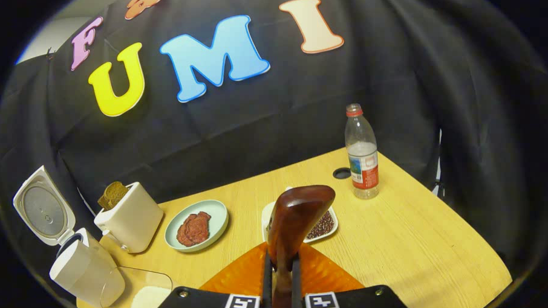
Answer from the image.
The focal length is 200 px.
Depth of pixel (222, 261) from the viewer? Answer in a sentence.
In this image, the depth of pixel (222, 261) is roughly 34.1 cm.
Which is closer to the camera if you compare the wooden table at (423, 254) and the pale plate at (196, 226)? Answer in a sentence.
Comparing the wooden table at (423, 254) with the pale plate at (196, 226), the nearer to the camera is the wooden table.
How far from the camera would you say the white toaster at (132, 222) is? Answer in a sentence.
Seen from the camera, the white toaster at (132, 222) lies at a depth of 42.2 cm.
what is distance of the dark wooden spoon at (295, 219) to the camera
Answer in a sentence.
The dark wooden spoon at (295, 219) sits 8.5 cm from the camera.
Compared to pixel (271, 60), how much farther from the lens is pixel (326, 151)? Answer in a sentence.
The additional distance from the camera to pixel (326, 151), beyond pixel (271, 60), is 12.7 cm.
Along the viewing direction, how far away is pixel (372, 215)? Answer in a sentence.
Pixel (372, 215) lies at roughly 32.4 cm from the camera.
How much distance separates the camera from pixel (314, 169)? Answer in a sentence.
Pixel (314, 169) appears at a camera distance of 57.4 cm.
